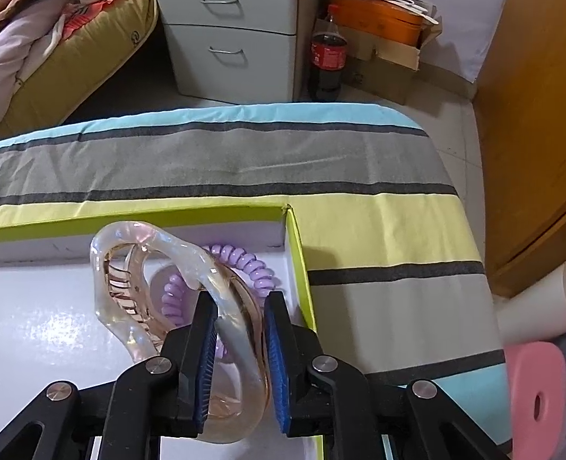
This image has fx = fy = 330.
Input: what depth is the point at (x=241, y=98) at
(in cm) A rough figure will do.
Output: The point at (x=241, y=98) sits about 91 centimetres away.
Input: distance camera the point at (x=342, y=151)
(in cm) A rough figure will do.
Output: 19 centimetres, roughly.
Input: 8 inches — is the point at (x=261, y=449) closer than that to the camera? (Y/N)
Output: Y.
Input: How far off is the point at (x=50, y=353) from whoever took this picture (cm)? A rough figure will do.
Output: Roughly 12 centimetres.
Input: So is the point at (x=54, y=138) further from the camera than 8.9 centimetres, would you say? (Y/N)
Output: Y.
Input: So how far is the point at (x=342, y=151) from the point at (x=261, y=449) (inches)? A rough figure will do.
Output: Looks like 7 inches.
